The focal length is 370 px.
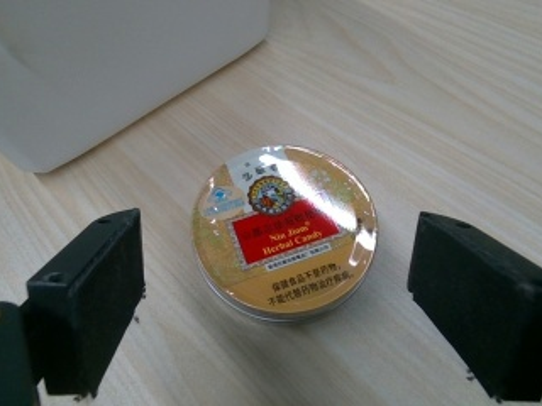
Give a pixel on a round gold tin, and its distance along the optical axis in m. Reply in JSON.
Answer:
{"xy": [285, 230], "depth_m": 0.138}

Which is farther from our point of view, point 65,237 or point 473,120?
point 473,120

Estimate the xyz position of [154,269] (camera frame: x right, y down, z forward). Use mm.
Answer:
(-50, 29, 155)

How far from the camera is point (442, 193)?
6.85 inches

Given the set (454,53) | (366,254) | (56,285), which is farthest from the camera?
(454,53)

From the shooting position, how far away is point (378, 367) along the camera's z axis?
139mm

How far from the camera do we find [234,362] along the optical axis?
139 millimetres

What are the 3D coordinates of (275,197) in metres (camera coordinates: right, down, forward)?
(0.001, -0.002, 0.145)

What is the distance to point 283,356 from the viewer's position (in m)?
0.140

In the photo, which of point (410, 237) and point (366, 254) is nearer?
point (366, 254)

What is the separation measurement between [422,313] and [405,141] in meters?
0.084

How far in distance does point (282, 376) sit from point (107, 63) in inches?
5.68

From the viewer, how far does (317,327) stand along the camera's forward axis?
0.145 m

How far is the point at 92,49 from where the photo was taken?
0.141 meters

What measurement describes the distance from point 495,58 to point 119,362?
24.4 cm

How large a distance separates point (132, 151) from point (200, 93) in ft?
0.165

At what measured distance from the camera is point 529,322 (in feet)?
0.223

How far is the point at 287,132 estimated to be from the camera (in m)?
0.190
